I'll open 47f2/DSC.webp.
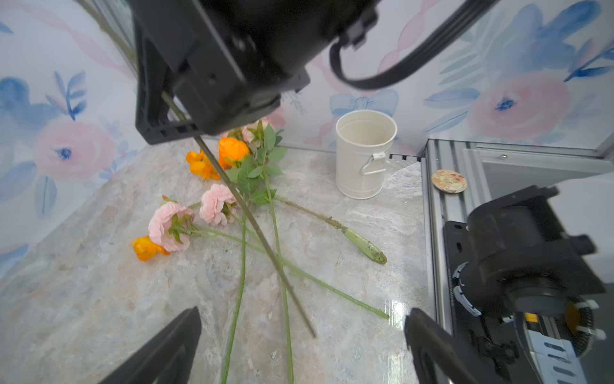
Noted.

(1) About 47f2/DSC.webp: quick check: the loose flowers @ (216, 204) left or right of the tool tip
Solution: left
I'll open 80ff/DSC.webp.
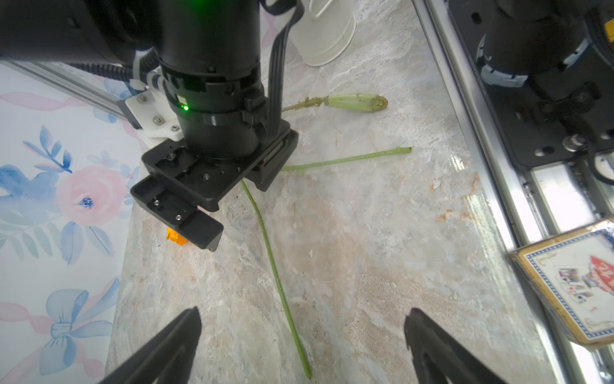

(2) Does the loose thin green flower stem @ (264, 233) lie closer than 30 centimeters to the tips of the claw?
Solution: Yes
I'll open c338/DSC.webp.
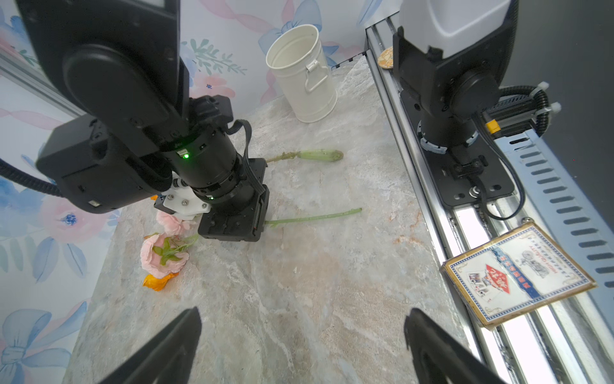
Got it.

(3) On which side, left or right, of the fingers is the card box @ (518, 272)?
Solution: right
